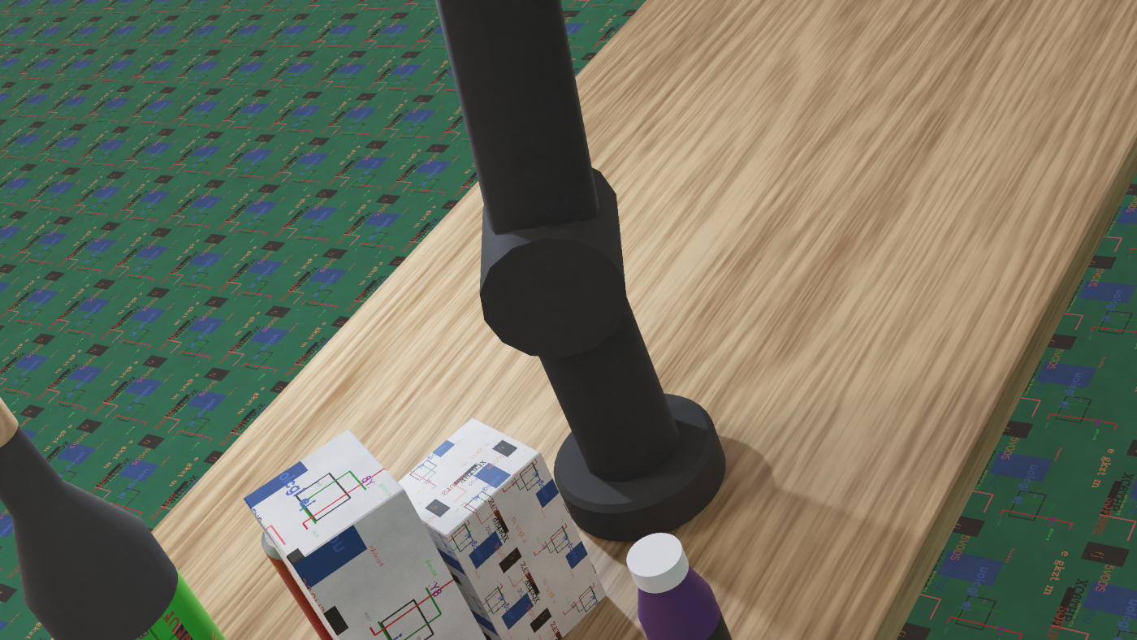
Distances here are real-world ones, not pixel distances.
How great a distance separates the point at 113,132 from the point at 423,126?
902mm

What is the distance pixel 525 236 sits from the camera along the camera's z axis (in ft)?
2.809

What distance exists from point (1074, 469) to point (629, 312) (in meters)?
0.991

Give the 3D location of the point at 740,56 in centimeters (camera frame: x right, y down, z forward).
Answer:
(16.5, -25.3, 144.7)

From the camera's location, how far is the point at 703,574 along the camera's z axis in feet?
3.090

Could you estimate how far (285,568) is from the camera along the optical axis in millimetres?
885

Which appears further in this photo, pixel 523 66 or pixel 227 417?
pixel 227 417

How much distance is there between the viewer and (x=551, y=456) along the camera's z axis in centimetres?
107.8

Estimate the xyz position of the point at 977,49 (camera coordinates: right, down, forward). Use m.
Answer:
(0.357, -0.237, 1.318)

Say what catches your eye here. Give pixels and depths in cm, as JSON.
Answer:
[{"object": "bottle", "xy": [672, 593], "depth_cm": 78.2}]

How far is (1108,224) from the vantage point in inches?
43.98

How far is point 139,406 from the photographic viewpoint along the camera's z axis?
2.505 m

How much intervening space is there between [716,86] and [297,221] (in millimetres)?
1555

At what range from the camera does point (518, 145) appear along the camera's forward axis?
0.828 metres

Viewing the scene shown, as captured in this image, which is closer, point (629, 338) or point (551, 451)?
point (629, 338)

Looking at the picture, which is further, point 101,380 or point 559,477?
point 101,380

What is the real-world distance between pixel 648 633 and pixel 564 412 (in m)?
0.199

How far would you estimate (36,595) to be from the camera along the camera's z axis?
81.7 cm
